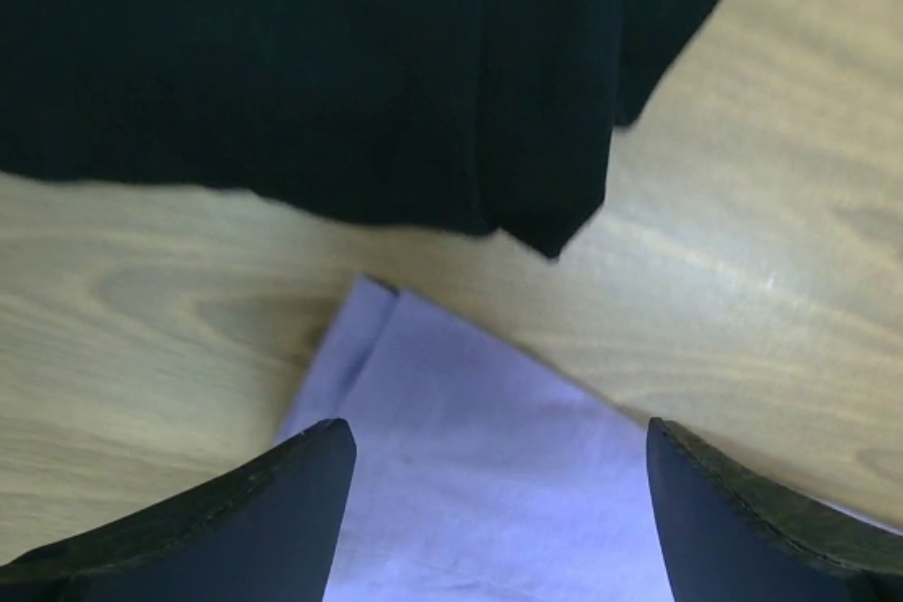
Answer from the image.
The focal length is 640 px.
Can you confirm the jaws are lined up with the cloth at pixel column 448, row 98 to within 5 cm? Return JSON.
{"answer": false}
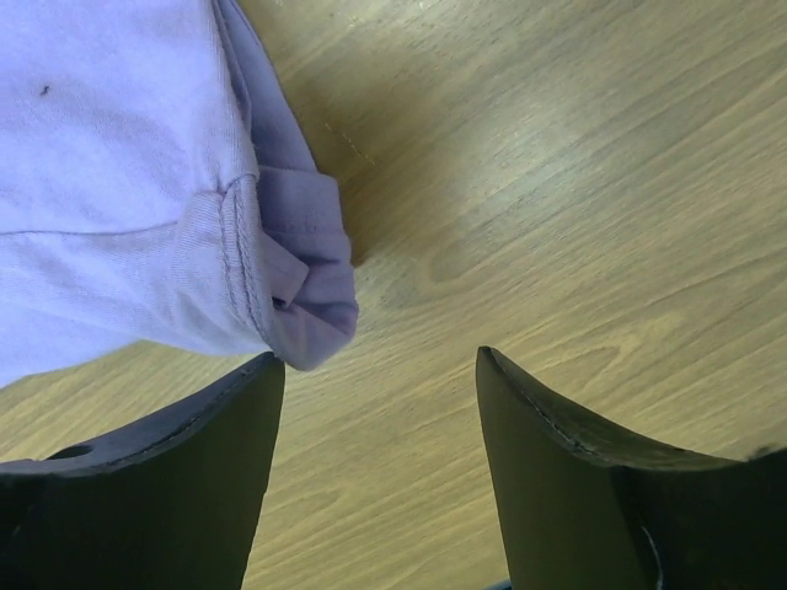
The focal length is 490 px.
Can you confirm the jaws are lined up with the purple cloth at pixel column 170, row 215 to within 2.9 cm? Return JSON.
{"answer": false}
